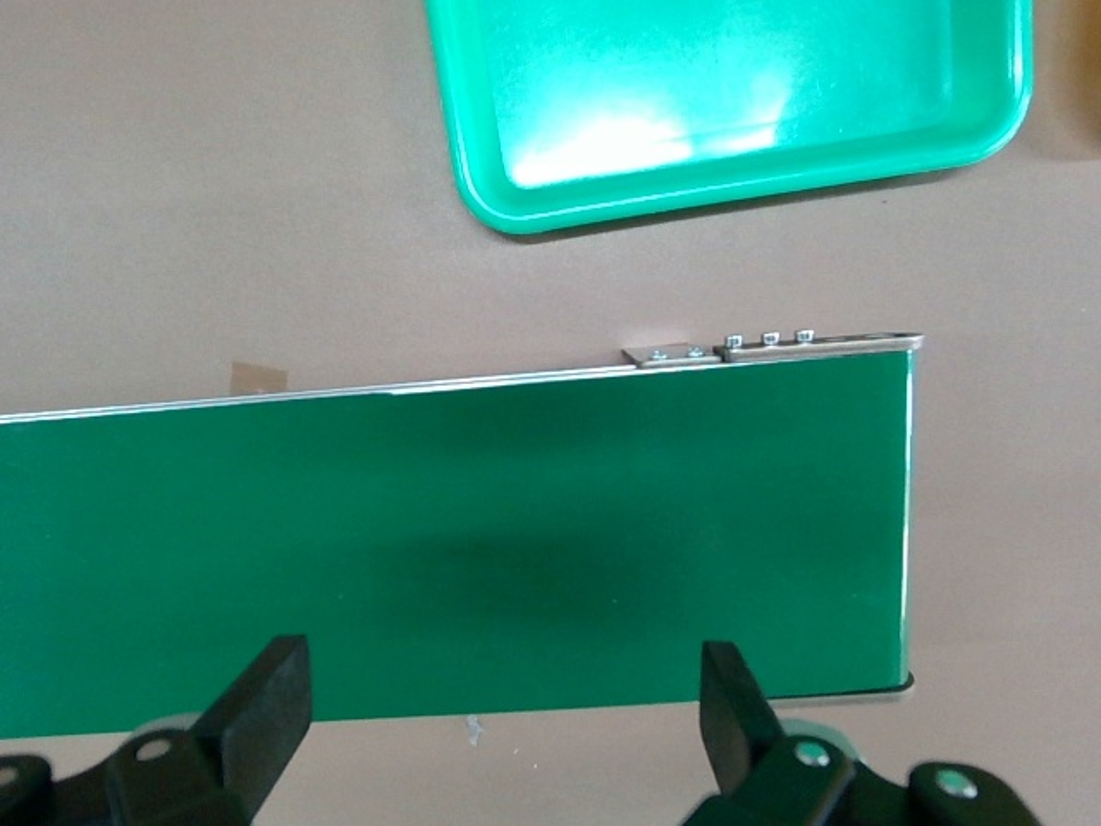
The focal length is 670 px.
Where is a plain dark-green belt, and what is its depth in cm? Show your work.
Position in the image: (516, 551)
Edges: (449, 382), (466, 714)
Apparent size = √((466 − 449)² + (714 − 382)²) = 332 px
True size ≈ 14.9 cm
Distance from the camera = focal length × true size ÷ apparent size = 670 × 14.9 ÷ 332 = 30.1 cm
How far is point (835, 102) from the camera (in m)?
0.309
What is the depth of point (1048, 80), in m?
0.304
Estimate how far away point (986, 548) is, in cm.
35.0
